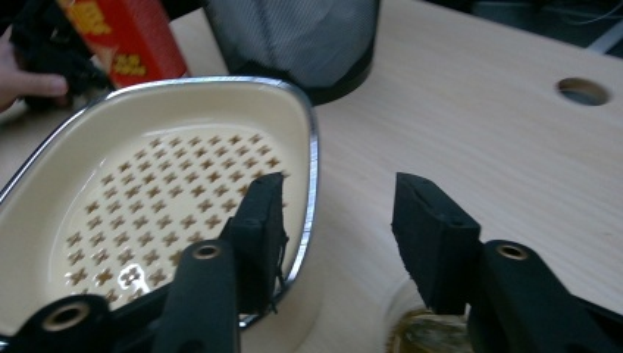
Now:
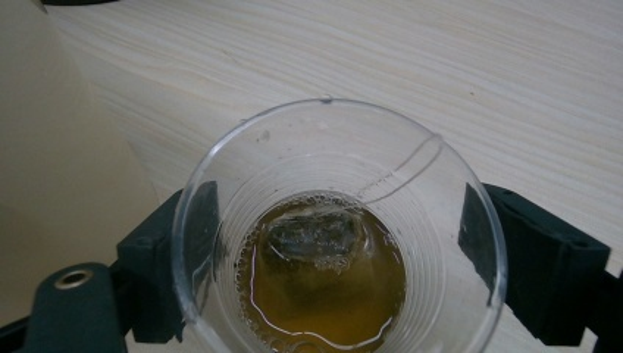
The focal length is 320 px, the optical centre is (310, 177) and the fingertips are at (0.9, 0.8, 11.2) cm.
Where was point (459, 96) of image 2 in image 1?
[591, 234]
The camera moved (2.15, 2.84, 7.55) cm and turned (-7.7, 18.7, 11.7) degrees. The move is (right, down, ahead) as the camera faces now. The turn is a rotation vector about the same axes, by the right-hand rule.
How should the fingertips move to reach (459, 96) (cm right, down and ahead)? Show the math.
Match in image 1: (591, 234)
Lens distortion: small
Without the rotation = (591, 234) rotated by (7.7, -18.7, -11.7) degrees = (443, 146)
Shift in y = 146 - 96 = 50 px
Pixels from centre = 146 - 177 = -31 px
Depth = (focal length * move down - pixels from centre * move ahead) / shift = (320 * 2.84 - (-31) * 7.55) / 50 = (908.8 - (-234.05)) / 50 = 1142.85 / 50 = 22.9 cm
Right of the camera = (x - centre x) * depth / focal length = (459 - 310) * 22.9 / 320 = 10.7 cm
Down from the camera = (y - centre y) * depth / focal length = (96 - 177) * 22.9 / 320 = -5.8 cm
From the fingertips = (right, down, depth) - fingertips = (10.7, -5.8, 22.9) - (0.9, 0.8, 11.2) = (9.8, -6.6, 11.7) cm
Between the fingers? no
